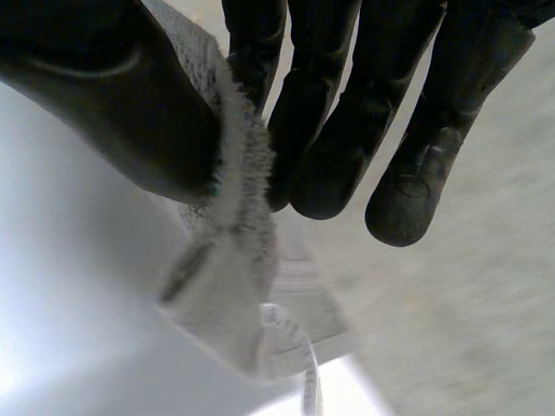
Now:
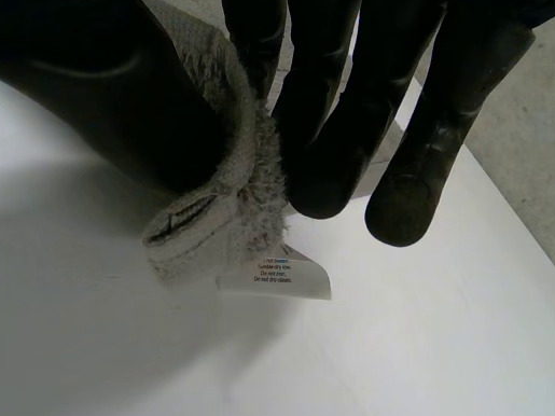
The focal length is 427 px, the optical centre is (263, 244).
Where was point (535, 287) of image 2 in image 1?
out of view
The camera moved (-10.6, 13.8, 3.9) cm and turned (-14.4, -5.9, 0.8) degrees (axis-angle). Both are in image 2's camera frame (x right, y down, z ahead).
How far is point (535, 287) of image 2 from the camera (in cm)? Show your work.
In image 1: out of view, so can't triangulate
Estimated depth ≈ 47.7 cm
